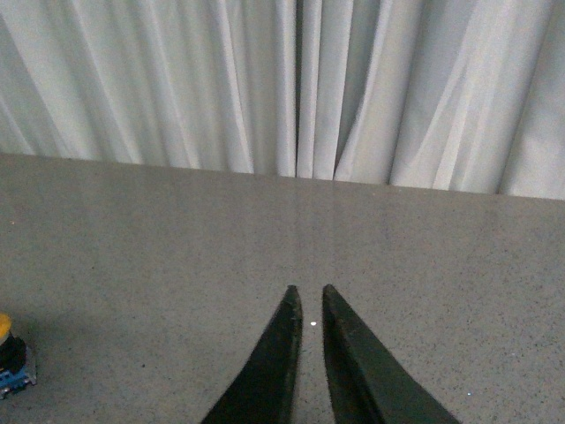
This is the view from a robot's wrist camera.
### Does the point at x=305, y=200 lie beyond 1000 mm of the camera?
no

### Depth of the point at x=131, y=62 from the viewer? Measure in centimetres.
66.6 cm

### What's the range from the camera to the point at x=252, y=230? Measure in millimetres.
539 mm

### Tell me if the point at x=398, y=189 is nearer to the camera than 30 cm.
no

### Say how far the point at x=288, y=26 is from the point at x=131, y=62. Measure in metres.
0.327 m

